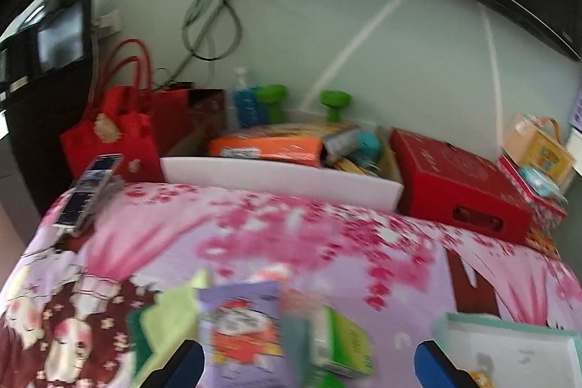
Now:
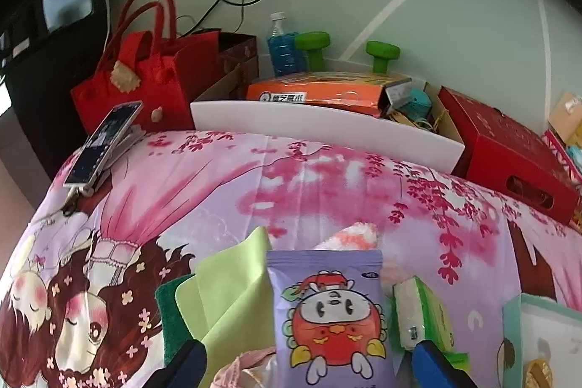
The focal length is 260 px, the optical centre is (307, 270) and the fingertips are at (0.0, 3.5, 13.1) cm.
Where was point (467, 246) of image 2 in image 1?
[397, 276]
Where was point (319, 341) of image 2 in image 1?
[231, 347]
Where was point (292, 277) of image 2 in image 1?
[213, 303]
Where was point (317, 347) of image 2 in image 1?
[230, 351]
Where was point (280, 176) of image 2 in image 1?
[232, 225]
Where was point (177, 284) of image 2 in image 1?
[141, 311]
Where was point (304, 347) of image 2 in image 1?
[220, 352]
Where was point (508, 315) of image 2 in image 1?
[436, 334]
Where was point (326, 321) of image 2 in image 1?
[235, 333]
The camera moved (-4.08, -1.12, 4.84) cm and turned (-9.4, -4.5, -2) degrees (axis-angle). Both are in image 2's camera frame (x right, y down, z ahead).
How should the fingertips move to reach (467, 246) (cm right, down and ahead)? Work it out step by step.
Same point in image 1: (397, 276)
Lens distortion: too large to triangulate
Depth ≈ 24.4 cm
Right of the camera ≈ 17.5 cm
Down from the camera ≈ -2.6 cm
Offset = (right, down, depth) - fingertips = (17.5, -2.6, 24.4) - (0.0, 3.5, 13.1) = (17.5, -6.1, 11.3) cm
Would closing now pinch that exact spot? no
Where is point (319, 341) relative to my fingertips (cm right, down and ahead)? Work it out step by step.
Same point in image 1: (231, 347)
Lens distortion: too large to triangulate
Depth ≈ 11.2 cm
Right of the camera ≈ 0.6 cm
Down from the camera ≈ 3.2 cm
Offset = (right, down, depth) - fingertips = (0.6, 3.2, 11.2) - (0.0, 3.5, 13.1) = (0.6, -0.3, -1.9) cm
Would closing now pinch that exact spot? yes
